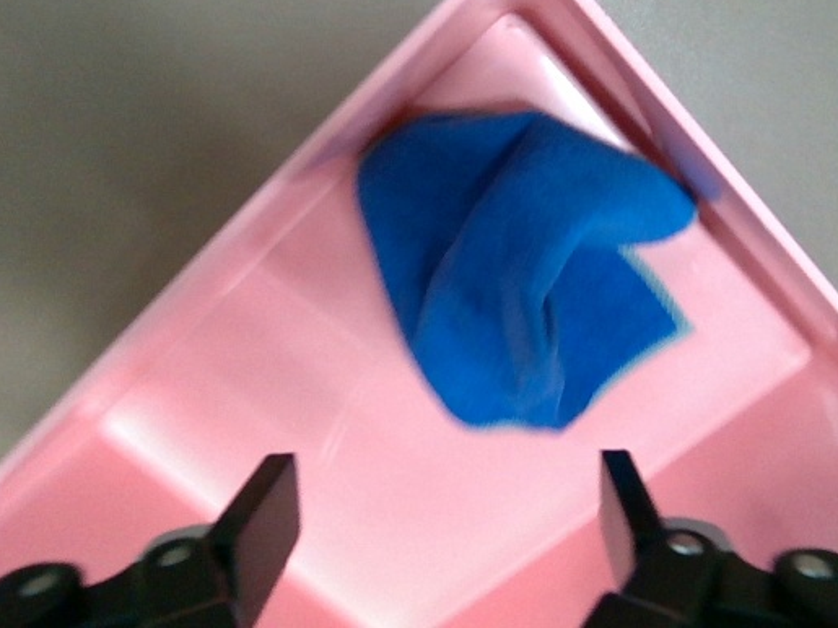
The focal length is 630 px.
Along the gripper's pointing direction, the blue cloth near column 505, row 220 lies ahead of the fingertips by seventy-eight millimetres.
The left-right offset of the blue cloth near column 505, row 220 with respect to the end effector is sixteen millimetres right.
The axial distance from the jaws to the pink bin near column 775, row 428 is one hundred twenty-five millimetres.
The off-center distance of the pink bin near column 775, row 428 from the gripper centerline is one hundred forty-five millimetres right.
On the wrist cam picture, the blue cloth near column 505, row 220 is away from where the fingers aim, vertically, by fifty-eight millimetres up.
